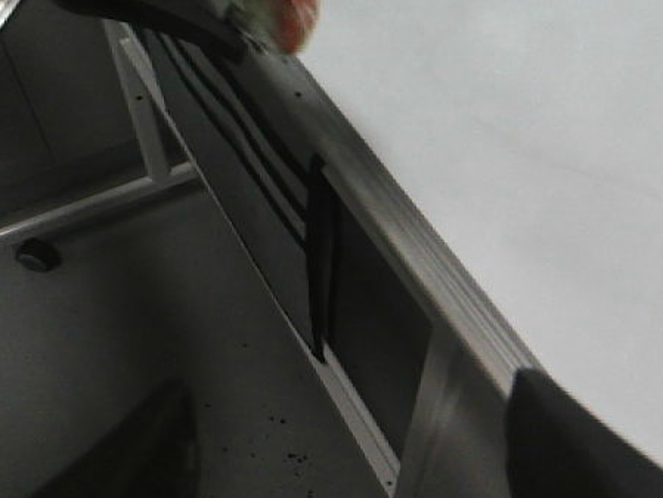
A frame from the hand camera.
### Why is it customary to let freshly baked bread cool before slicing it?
Cooling allows the crumb to set, so that the bread slices cleanly without becoming gummy.

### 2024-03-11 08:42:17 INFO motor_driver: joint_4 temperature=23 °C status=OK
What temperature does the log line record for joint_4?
The log line records a temperature of 23 °C for joint_4.

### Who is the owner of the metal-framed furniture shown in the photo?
Cannot tell from the photo

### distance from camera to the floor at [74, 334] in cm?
roughly 130.6 cm

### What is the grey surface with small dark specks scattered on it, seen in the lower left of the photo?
The floor

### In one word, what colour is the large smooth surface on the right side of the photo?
White

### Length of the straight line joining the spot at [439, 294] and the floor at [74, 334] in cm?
roughly 113.6 cm

